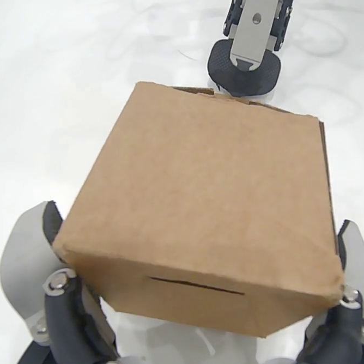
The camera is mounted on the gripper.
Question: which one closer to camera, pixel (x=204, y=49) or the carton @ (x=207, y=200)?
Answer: The carton @ (x=207, y=200)

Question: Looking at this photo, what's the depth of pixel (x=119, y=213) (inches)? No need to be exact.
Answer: Around 3 inches

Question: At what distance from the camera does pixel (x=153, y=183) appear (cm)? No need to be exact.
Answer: Around 9 centimeters

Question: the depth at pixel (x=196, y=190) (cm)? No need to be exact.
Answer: Around 9 centimeters

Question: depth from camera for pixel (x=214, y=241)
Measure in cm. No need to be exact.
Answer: Around 8 centimeters

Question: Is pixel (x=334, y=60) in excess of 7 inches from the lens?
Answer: Yes

